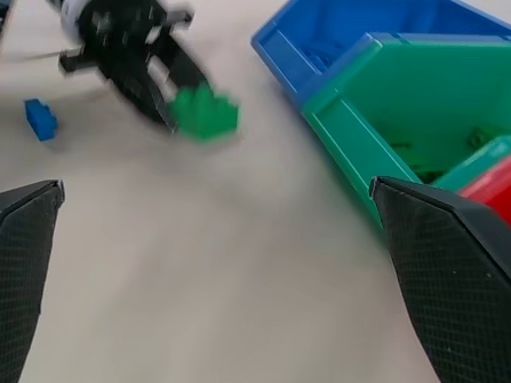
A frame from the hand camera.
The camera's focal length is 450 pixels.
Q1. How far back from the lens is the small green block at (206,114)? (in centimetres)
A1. The camera is separated from the small green block at (206,114) by 26.8 cm.

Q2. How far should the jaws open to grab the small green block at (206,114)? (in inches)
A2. For the small green block at (206,114), the width is 1.1 in.

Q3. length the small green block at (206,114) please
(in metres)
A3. Tip to tip, the small green block at (206,114) measures about 0.040 m.

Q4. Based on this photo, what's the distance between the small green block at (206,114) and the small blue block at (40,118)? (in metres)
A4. The direct distance between the small green block at (206,114) and the small blue block at (40,118) works out to 0.109 m.

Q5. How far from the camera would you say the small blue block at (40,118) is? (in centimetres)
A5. The z-distance from the camera to the small blue block at (40,118) is 29.2 cm.

